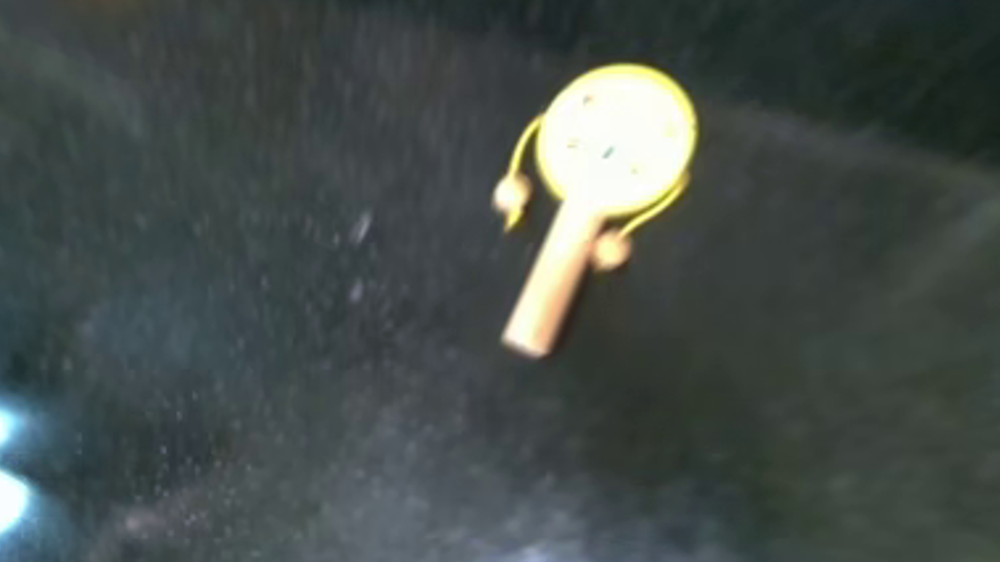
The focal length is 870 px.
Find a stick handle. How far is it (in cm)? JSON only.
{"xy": [563, 257], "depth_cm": 28.5}
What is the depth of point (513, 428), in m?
0.30
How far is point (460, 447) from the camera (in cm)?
30.1
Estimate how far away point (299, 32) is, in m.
0.35
